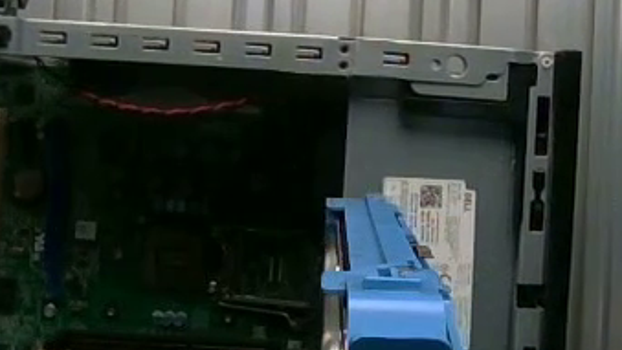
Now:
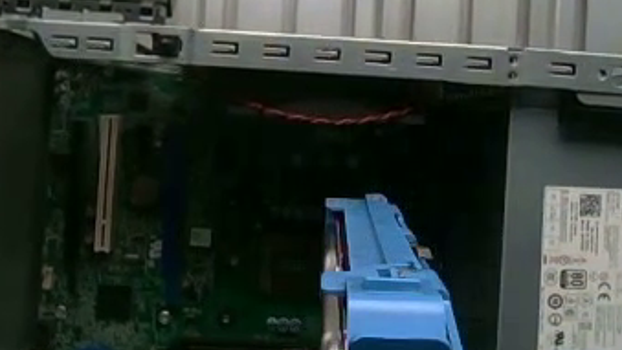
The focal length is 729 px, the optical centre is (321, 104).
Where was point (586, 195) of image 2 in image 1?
[427, 186]
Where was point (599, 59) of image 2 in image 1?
[433, 48]
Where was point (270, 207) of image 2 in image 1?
[155, 200]
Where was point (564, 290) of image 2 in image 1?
hidden
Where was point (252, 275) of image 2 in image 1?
[137, 268]
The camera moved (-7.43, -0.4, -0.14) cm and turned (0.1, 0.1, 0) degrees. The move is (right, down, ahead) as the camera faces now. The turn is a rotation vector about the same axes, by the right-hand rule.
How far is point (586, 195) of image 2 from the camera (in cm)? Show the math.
Same point in image 1: (427, 186)
Lens distortion: small
Without the rotation = (427, 186) rotated by (-0.1, -0.1, 0) degrees = (426, 187)
Disparity in x = 426 - 586 = -160 px
Pixels from centre = 426 - 321 = 105 px
Depth = (focal length · move right - pixels from centre · move ahead) / disparity = (729 · (-7.43) - 105 · (-0.14)) / (-160) = (-5416.47 - (-14.7)) / (-160) = -5401.77 / (-160) = 33.8 cm
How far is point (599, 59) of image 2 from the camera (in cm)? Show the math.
Same point in image 1: (433, 48)
Lens distortion: small
Without the rotation = (433, 48) rotated by (-0.1, -0.1, 0) degrees = (432, 49)
Disparity in x = 432 - 599 = -167 px
Pixels from centre = 432 - 321 = 111 px
Depth = (focal length · move right - pixels from centre · move ahead) / disparity = (729 · (-7.43) - 111 · (-0.14)) / (-167) = (-5416.47 - (-15.54)) / (-167) = -5400.93 / (-167) = 32.3 cm
